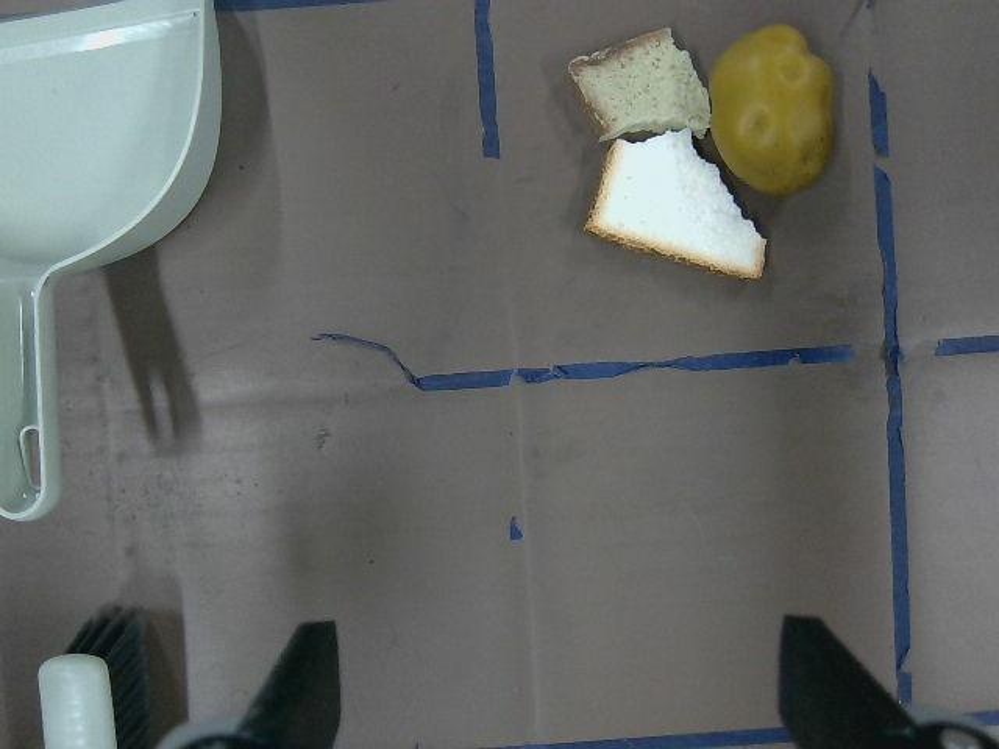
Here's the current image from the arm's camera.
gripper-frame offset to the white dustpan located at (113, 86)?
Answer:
24.8 cm left, 20.0 cm up, 30.0 cm forward
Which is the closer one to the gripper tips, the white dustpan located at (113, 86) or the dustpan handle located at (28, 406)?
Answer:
the dustpan handle
